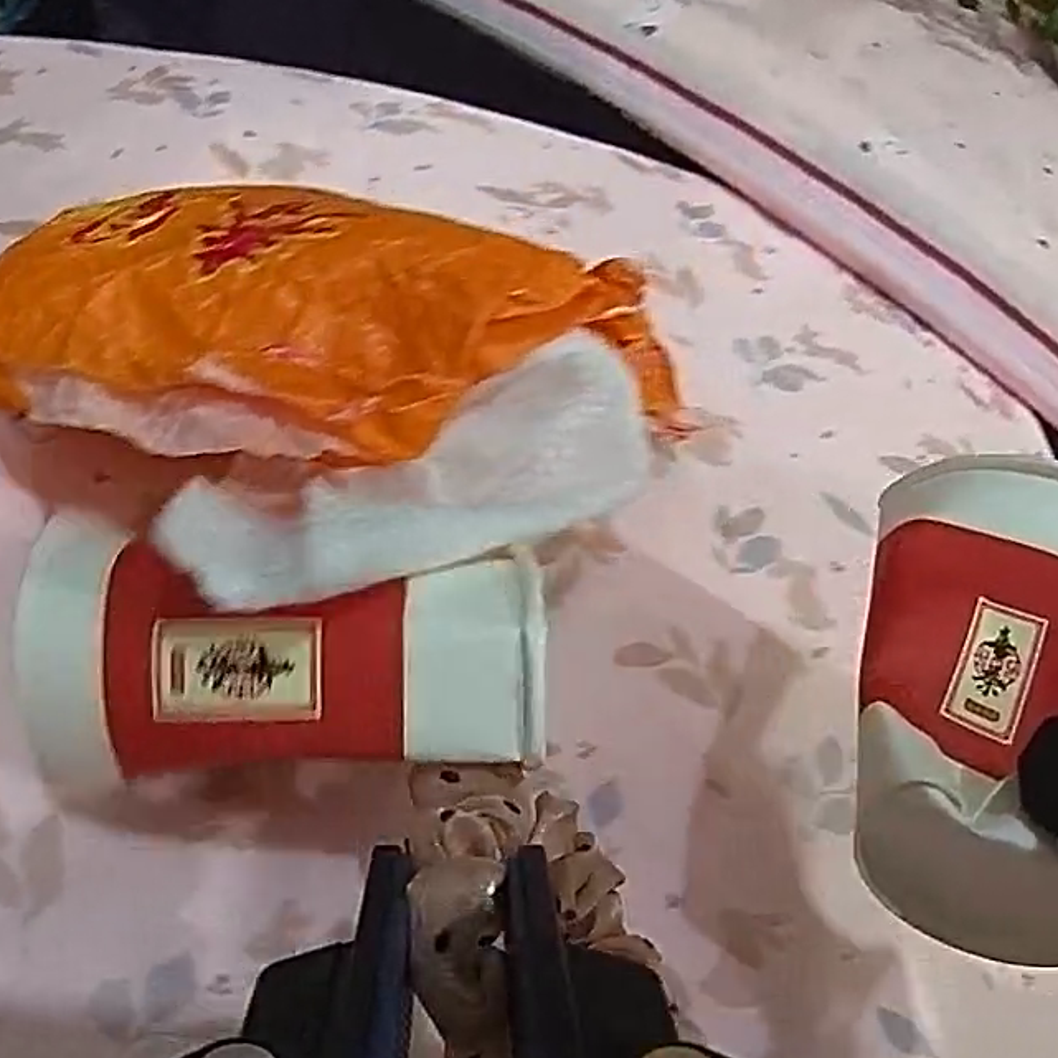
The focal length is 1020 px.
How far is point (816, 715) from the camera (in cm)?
24.8
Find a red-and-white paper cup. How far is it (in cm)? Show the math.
Location: (431, 665)
Edge pixels: (14, 653), (543, 653)
Apparent size = 543 − 14 = 529 px
Real size ≈ 8.8 cm
Depth = focal length × real size / apparent size = 1020 × 8.8 / 529 = 17.0 cm
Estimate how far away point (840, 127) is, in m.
0.358
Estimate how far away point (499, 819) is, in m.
0.139
